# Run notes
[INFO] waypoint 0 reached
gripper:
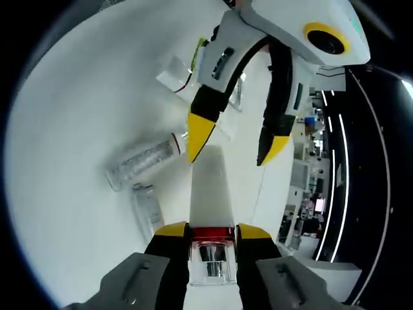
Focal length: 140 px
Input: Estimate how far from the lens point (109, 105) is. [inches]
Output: About 4 inches.
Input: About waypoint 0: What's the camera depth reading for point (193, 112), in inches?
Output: About 4 inches.
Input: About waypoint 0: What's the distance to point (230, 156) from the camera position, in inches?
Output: About 11 inches.
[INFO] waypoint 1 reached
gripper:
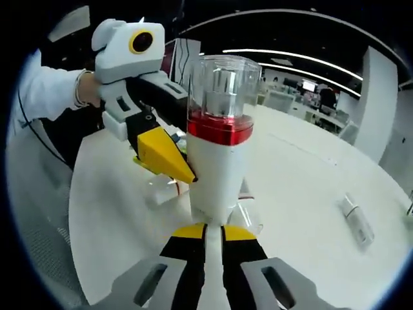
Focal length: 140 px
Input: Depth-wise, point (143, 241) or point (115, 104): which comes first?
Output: Point (115, 104).
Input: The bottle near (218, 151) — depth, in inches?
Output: About 3 inches.
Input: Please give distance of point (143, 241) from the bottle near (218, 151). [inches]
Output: About 5 inches.
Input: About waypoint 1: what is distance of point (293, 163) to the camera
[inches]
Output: About 12 inches.
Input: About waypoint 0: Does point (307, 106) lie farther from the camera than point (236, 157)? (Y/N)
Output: Y.
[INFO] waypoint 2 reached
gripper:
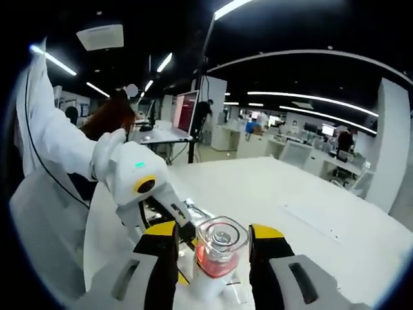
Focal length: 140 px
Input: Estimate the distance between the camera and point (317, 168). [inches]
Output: About 68 inches.
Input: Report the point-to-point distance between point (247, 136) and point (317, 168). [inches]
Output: About 65 inches.
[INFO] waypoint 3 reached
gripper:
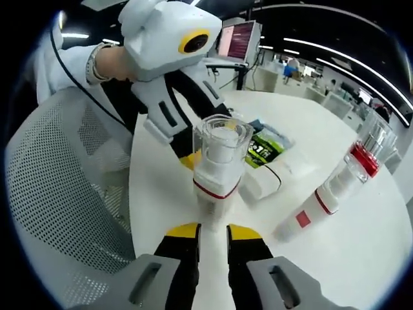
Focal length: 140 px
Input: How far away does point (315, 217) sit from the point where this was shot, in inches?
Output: About 3 inches.
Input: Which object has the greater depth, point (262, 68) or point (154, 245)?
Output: Point (262, 68).
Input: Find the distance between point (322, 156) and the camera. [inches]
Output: About 11 inches.
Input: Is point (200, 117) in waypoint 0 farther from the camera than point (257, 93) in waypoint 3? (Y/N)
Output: N.
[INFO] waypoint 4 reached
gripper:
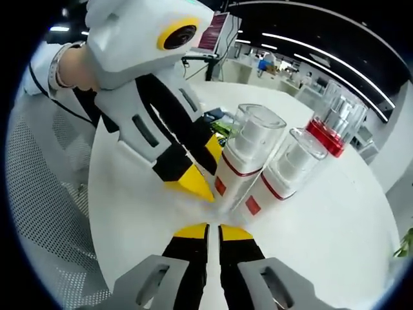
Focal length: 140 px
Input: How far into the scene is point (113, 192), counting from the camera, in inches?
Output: About 6 inches.
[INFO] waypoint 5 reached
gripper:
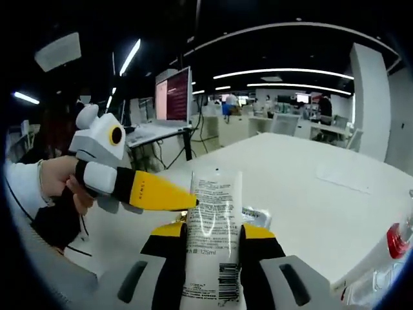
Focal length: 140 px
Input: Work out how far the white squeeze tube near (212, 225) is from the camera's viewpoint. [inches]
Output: About 4 inches.
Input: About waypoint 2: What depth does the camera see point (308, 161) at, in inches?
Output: About 70 inches.
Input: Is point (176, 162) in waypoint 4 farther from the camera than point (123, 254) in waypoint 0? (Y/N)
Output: N.
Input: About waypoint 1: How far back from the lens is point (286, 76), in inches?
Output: About 147 inches.
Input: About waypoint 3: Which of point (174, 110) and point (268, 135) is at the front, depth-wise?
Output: Point (174, 110).
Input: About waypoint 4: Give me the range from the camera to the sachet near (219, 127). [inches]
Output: About 11 inches.
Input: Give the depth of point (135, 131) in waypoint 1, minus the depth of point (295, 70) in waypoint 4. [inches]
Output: -141 inches.
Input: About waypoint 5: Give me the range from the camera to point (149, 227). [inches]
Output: About 9 inches.
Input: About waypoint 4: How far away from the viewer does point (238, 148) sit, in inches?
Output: About 4 inches.
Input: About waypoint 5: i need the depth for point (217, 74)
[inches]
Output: About 178 inches.
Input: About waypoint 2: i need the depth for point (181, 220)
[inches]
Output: About 7 inches.
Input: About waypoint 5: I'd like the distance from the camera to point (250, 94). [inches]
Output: About 195 inches.
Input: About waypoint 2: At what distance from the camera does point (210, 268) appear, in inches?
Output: About 4 inches.
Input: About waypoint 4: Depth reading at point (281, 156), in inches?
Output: About 3 inches.
